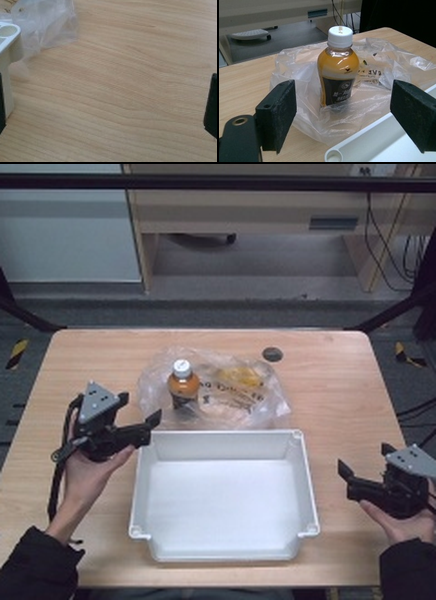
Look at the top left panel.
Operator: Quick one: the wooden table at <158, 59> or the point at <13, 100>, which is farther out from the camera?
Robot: The wooden table at <158, 59>.
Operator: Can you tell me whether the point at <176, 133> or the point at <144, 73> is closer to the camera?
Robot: The point at <176, 133>.
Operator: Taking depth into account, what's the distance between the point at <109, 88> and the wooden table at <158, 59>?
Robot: Approximately 79mm.
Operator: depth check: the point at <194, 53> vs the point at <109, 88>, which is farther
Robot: The point at <194, 53>.
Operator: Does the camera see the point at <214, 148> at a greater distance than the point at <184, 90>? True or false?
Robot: False.
